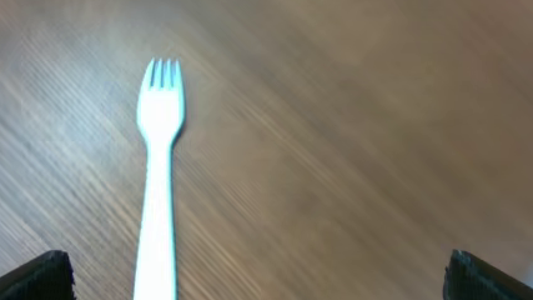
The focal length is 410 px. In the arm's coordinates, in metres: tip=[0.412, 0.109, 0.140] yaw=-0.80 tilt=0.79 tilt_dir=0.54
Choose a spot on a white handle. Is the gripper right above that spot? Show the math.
White handle: pixel (154, 289)
Spot straight below the gripper: (201, 261)
Error right in the picture ≈ -0.025 m
Error up in the picture ≈ -0.015 m
Picture right, in the arm's axes = (cos(yaw), sin(yaw)) = (cos(-0.80), sin(-0.80)) = (0.697, -0.717)
Picture up, in the arm's axes = (-sin(yaw), cos(yaw)) = (0.717, 0.697)
Move = error right · picture right + error up · picture up = -0.025 · (0.697, -0.717) + (-0.015) · (0.717, 0.697) = (-0.028, 0.007) m
Target = tip + move = (0.412, 0.109) + (-0.028, 0.007) = (0.384, 0.116) m
Length of the move = √((-0.028)² + 0.007²) = 0.029 m
Lined up (within 0.02 m)? 0.029 ≥ 0.02, so no
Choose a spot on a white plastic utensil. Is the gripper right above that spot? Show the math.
White plastic utensil: pixel (162, 106)
Spot straight below the gripper: (201, 261)
Error right in the picture ≈ -0.029 m
Error up in the picture ≈ 0.091 m
Picture right, in the arm's axes = (cos(yaw), sin(yaw)) = (cos(-0.80), sin(-0.80)) = (0.697, -0.717)
Picture up, in the arm's axes = (-sin(yaw), cos(yaw)) = (0.717, 0.697)
Move = error right · picture right + error up · picture up = -0.029 · (0.697, -0.717) + 0.091 · (0.717, 0.697) = (0.045, 0.084) m
Target = tip + move = (0.412, 0.109) + (0.045, 0.084) = (0.457, 0.193) m
Length of the move = √(0.045² + 0.084²) = 0.095 m
Lined up (within 0.02 m)? 0.095 ≥ 0.02, so no
